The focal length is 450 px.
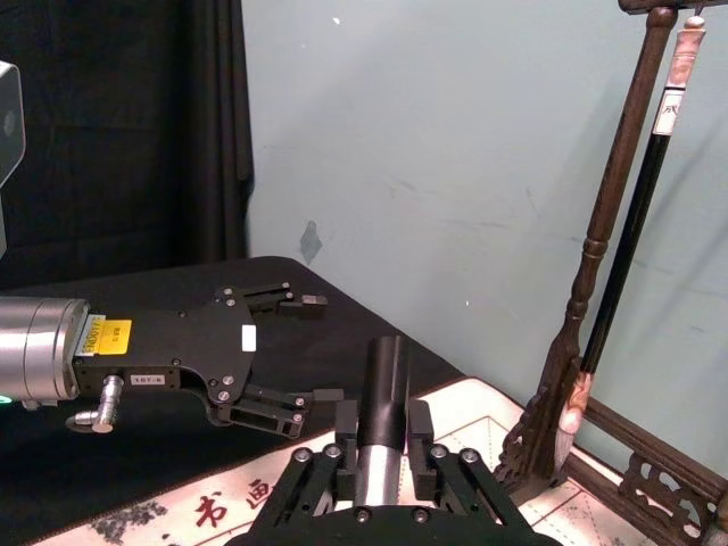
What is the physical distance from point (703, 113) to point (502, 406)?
295 millimetres

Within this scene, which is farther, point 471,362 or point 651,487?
point 471,362

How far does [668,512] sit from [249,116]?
0.829 meters

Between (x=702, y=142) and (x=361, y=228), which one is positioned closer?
(x=702, y=142)

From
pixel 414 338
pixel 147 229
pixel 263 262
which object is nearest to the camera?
pixel 414 338

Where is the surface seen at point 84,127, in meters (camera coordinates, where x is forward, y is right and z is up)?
(0.734, -0.458, 0.240)

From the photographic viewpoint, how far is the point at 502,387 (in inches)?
18.48

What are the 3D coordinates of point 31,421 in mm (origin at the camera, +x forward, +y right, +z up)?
(368, -274, -123)

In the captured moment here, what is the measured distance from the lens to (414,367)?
497 millimetres

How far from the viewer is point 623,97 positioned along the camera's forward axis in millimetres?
340

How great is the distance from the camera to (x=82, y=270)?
31.37 inches

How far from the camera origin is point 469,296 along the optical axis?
490 mm

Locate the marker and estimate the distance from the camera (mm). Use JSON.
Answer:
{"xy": [383, 393], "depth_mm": 164}

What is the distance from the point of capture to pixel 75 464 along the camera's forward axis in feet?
1.093

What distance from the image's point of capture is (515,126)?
16.35 inches

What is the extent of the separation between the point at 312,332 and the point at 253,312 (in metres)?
0.253

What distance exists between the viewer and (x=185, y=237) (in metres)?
0.909

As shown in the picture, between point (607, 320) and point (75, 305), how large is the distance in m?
0.296
